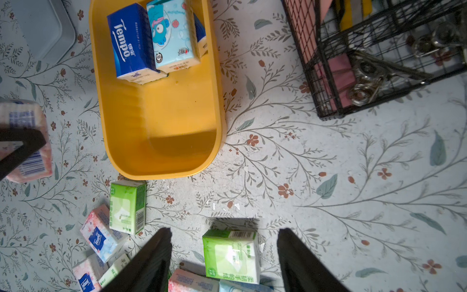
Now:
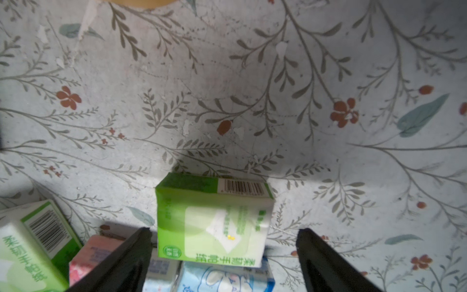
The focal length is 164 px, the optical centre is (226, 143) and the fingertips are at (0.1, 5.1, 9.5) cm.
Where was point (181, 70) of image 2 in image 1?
[209, 183]
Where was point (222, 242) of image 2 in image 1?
[234, 265]
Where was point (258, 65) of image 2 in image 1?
[238, 176]
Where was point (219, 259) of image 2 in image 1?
[234, 277]
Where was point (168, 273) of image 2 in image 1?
[212, 290]
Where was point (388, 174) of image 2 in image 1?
[328, 222]
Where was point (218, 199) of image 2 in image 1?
[228, 241]
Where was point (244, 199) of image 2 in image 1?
[240, 240]
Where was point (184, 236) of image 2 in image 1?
[216, 261]
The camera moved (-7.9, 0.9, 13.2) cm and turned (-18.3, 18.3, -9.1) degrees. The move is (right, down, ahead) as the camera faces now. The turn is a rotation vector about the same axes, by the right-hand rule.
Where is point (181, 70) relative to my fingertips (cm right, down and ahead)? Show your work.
Same point in image 1: (209, 183)
Lens distortion: small, but non-square pixels can throw off triangulation
Estimated depth ≈ 10.2 cm
Right of the camera ≈ -2.8 cm
Down from the camera ≈ -4.2 cm
Offset = (right, down, depth) − fingertips = (-2.8, -4.2, 10.2) − (0.1, 5.1, 9.5) = (-2.9, -9.3, 0.7) cm
Would the fingertips close on that exact spot? no
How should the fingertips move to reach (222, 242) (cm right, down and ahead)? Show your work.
Same point in image 1: (234, 265)
Lens distortion: small
With the camera's turn undone = (234, 265) rotated by (18.3, -18.3, 9.1) degrees = (170, 197)
Disparity in x = 170 − 222 = -52 px
Pixels from centre = 170 − 226 = -56 px
Depth = (focal length × move right − pixels from centre × move ahead) ÷ disparity = (164 × (-7.9) − (-56) × 13.2) ÷ (-52) = (-1295.6 − (-739.2)) ÷ (-52) = -556.4 ÷ (-52) = 10.7 cm
Right of the camera ≈ -0.2 cm
Down from the camera ≈ 6.0 cm
Offset = (right, down, depth) − fingertips = (-0.2, 6.0, 10.7) − (0.1, 5.1, 9.5) = (-0.3, 0.9, 1.2) cm
Would the fingertips close on that exact spot? maybe
